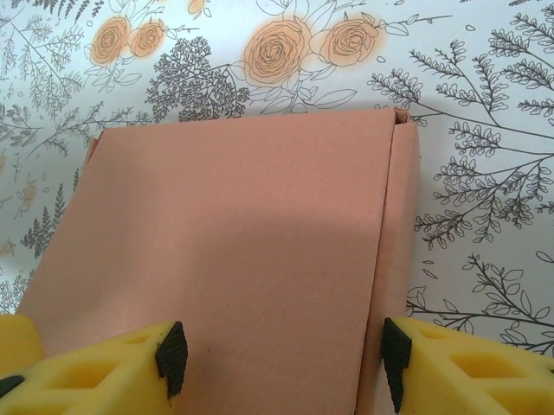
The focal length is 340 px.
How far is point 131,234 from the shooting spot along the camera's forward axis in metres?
0.13

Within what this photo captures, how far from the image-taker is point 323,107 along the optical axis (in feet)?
0.54

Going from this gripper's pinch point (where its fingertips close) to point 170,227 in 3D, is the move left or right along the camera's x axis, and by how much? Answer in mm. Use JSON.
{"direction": "left", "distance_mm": 40}

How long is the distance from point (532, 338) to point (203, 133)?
0.14 meters

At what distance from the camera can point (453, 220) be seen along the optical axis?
0.13 m

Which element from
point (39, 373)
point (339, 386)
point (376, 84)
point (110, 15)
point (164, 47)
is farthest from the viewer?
point (110, 15)

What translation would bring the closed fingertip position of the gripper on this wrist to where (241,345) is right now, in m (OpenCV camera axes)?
(-0.012, 0.004, 0.003)

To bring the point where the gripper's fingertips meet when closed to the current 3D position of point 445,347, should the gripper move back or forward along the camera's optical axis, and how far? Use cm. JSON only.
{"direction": "back", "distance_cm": 2.2}

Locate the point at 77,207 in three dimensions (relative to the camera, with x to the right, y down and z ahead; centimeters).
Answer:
(-8.9, 0.0, 14.7)

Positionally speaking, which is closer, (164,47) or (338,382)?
(338,382)

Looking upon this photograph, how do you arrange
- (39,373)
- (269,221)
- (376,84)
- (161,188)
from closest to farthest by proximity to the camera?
(39,373) < (269,221) < (161,188) < (376,84)

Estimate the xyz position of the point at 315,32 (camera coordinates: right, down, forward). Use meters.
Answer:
(0.019, -0.092, 0.176)

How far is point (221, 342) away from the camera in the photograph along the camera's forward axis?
0.324 ft

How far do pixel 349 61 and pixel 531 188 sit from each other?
96 millimetres

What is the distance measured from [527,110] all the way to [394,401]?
0.12 m

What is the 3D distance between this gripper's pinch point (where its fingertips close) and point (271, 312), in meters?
0.007

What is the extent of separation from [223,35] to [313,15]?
58 millimetres

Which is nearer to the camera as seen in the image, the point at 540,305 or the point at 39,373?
the point at 39,373

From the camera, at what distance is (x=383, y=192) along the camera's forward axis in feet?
0.32

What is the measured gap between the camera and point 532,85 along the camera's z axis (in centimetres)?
12.9

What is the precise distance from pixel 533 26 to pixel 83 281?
20.3cm

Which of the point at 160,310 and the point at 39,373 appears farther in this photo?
the point at 160,310

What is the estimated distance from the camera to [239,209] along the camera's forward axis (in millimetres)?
112

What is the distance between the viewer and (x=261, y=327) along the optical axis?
96 mm

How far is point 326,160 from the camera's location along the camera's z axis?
107 millimetres

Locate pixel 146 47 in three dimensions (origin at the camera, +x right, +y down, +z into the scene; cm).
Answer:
(-9.2, -11.1, 23.2)

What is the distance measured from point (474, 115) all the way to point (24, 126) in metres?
0.32
